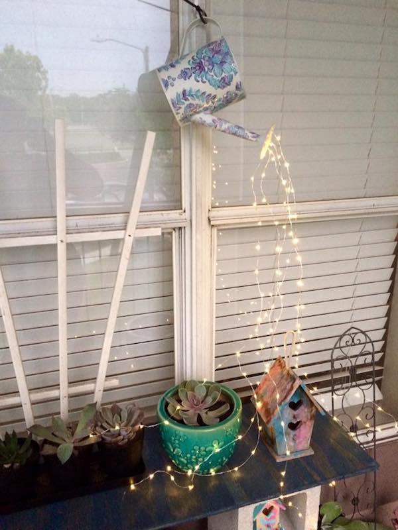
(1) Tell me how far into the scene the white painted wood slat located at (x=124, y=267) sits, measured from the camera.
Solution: 1.36 m
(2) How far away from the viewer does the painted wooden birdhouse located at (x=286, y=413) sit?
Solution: 1.42 m
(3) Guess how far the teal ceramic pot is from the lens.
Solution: 1.35 m
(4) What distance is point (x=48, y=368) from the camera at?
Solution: 1.50 m
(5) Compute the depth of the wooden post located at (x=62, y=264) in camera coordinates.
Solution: 1.32 m
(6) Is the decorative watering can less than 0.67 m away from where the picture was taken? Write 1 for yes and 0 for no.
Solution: 0
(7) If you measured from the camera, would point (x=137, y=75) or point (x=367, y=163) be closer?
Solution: Point (x=137, y=75)
